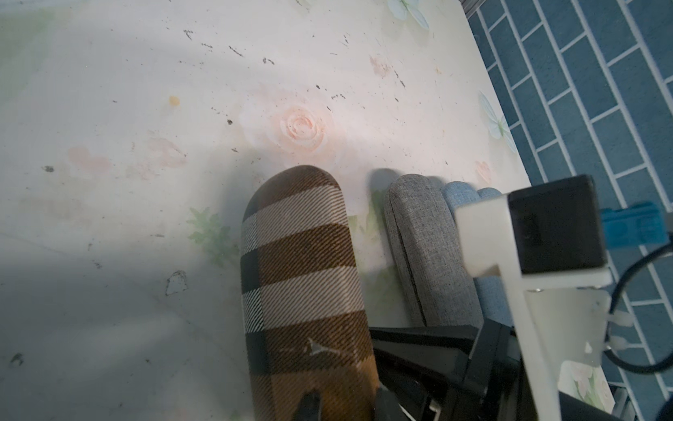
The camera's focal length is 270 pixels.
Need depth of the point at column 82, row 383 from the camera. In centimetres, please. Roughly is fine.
About 11 cm from the camera.
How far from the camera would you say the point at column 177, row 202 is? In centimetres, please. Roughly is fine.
That's 16 cm.
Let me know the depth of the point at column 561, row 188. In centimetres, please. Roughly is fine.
It's roughly 9 cm from the lens.
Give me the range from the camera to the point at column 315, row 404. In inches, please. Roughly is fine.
The camera is 3 in from the point at column 315, row 404.
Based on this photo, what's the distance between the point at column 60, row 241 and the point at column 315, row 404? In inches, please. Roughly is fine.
They're about 5 in apart.
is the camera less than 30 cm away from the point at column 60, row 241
yes
